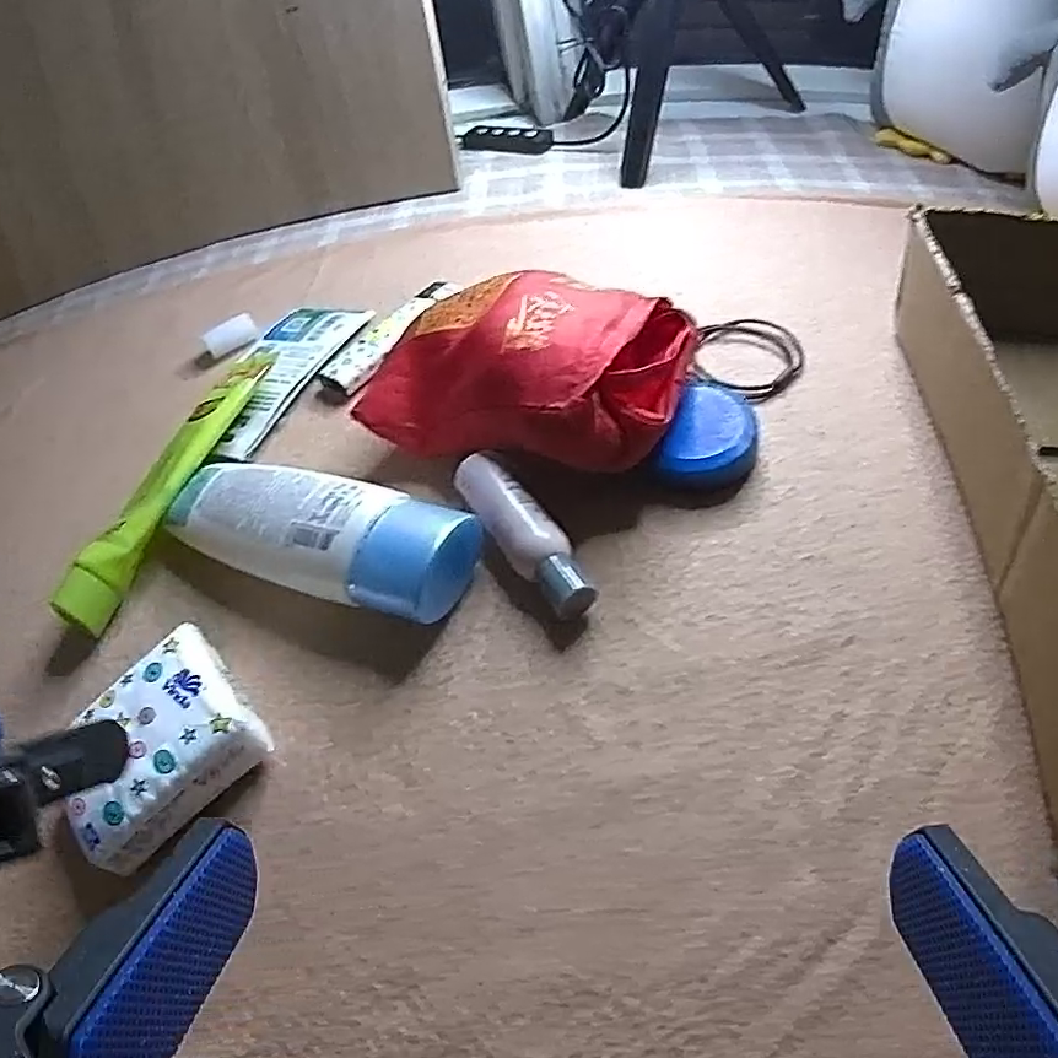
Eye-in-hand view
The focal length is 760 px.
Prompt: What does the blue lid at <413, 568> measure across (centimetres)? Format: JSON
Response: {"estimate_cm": 3.9}

